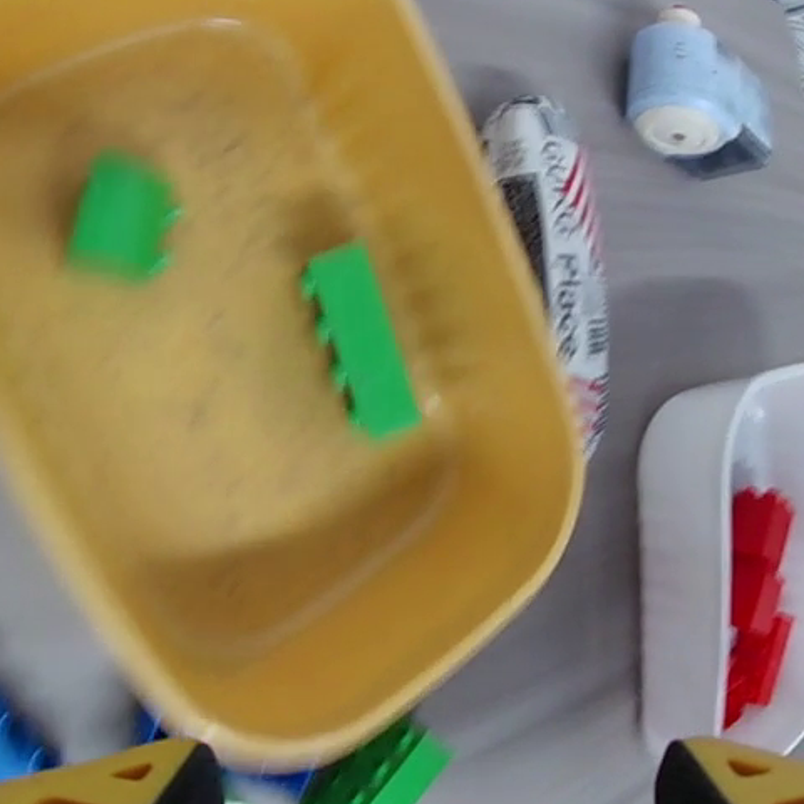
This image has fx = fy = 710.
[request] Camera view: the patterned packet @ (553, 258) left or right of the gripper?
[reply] right
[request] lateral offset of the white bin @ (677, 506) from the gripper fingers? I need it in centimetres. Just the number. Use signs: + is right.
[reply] 12
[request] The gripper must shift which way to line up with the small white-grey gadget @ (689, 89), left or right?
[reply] right
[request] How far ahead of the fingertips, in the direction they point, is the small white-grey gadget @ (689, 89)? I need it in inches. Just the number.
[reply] 11
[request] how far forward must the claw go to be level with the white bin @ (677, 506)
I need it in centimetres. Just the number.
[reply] 22
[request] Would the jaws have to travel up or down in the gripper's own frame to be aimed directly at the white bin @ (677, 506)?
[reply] down
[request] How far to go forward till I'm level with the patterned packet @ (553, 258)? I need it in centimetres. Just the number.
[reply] 21
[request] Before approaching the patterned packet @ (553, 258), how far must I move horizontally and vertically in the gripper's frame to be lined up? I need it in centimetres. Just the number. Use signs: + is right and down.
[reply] (5, -3)
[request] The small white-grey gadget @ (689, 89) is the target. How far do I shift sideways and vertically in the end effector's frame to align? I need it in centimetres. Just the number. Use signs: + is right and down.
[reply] (13, -11)
